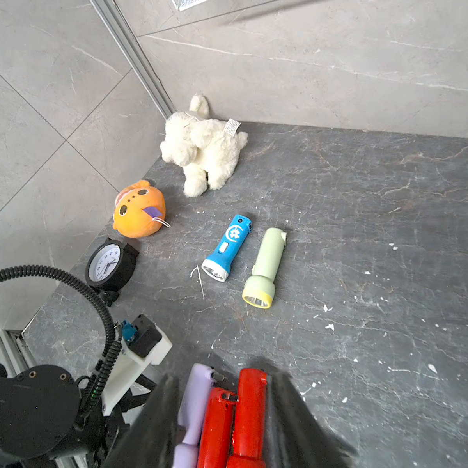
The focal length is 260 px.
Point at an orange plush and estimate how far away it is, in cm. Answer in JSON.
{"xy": [140, 203], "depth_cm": 53.6}
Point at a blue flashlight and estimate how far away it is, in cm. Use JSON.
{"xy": [216, 265], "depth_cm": 43.4}
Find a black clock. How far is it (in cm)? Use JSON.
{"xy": [112, 262], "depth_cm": 56.2}
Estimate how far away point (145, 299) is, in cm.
51.5
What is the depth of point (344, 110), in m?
0.501
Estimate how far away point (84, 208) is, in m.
0.729
